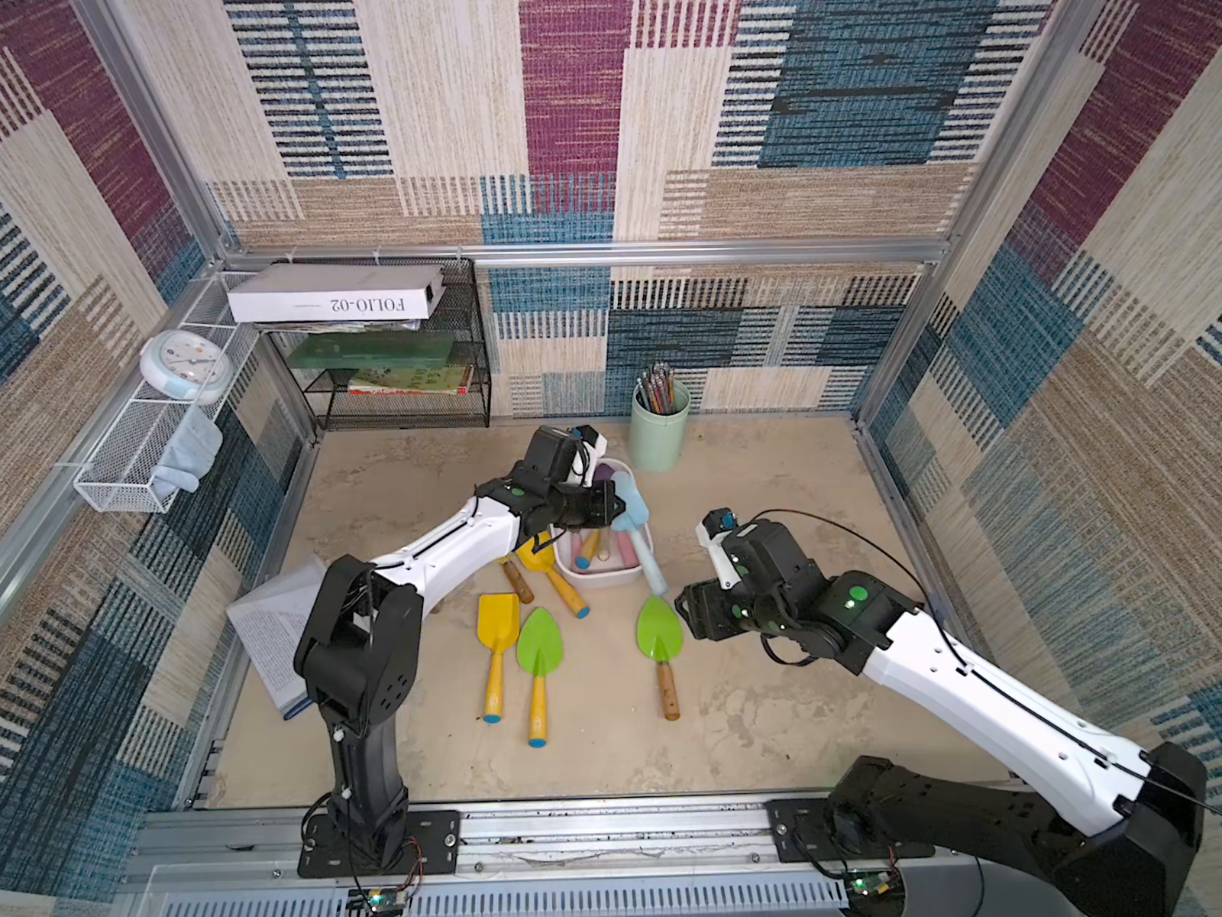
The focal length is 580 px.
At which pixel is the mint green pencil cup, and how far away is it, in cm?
(655, 439), 109.0 cm
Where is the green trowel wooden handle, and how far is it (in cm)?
(658, 633), 93.2 cm
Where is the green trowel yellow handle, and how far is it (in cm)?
(540, 646), 91.8 cm
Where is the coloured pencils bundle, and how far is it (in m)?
(656, 383), 1.047 m
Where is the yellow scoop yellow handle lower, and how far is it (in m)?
(498, 615), 0.935 m
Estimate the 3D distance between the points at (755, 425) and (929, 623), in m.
0.758
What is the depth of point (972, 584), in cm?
96.1
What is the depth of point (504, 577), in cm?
99.1
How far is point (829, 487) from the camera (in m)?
1.124
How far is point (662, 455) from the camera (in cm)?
111.8
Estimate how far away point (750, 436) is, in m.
1.209
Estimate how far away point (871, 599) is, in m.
0.528
